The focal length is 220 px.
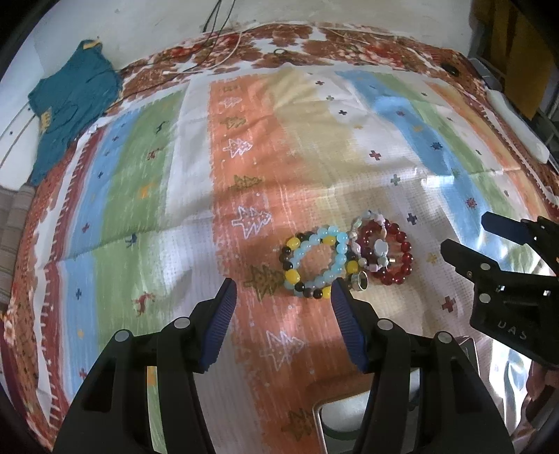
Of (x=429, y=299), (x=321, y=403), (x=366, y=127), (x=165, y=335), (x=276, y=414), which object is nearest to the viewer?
(x=165, y=335)

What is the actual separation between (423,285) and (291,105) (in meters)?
0.355

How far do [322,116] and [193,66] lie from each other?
0.472 meters

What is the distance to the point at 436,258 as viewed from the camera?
0.210 metres

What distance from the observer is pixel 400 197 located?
0.249 meters

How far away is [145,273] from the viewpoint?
201 mm

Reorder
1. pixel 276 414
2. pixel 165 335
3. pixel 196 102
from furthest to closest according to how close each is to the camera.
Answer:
1. pixel 196 102
2. pixel 276 414
3. pixel 165 335

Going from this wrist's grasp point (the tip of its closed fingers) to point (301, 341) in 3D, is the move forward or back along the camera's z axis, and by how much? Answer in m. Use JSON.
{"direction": "forward", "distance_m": 0.052}

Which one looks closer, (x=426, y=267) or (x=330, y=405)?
(x=330, y=405)

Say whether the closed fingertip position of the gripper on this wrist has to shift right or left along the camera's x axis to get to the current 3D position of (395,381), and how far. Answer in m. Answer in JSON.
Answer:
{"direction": "right", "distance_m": 0.035}

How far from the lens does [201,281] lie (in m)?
0.203

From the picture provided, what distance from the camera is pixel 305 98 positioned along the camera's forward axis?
357mm

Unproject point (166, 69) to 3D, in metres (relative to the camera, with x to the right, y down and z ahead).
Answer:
(-0.373, -0.516, 0.465)

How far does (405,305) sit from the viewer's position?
19.3 cm

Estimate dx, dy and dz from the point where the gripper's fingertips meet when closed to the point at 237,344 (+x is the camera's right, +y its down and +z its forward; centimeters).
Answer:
(-4.2, 6.9, 4.3)

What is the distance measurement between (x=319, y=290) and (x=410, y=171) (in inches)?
8.26

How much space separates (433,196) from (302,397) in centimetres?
29.3

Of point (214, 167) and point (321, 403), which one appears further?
point (214, 167)

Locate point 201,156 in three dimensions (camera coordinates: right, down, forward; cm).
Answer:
(-12.0, -10.8, 28.7)

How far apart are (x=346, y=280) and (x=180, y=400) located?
19.2 centimetres

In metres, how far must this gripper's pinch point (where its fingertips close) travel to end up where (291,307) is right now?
0.078

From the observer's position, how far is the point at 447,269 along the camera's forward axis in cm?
20.1

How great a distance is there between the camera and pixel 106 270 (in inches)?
7.99

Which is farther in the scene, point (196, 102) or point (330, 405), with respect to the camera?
point (196, 102)

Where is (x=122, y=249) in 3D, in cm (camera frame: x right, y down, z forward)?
(-19.9, 2.4, 20.9)

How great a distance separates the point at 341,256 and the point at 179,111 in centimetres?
40.4

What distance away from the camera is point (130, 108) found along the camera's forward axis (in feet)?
1.299
